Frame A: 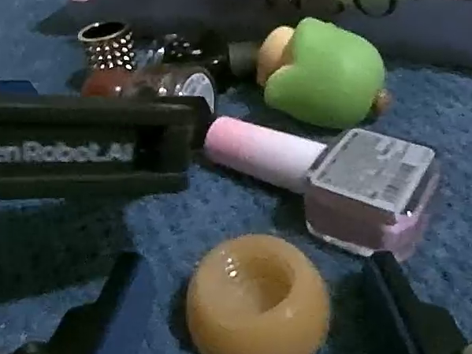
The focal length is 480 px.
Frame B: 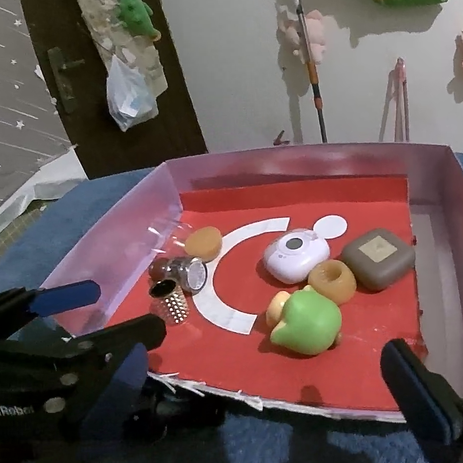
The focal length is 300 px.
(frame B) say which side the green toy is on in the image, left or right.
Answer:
Right
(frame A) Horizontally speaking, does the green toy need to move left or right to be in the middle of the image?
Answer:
Left
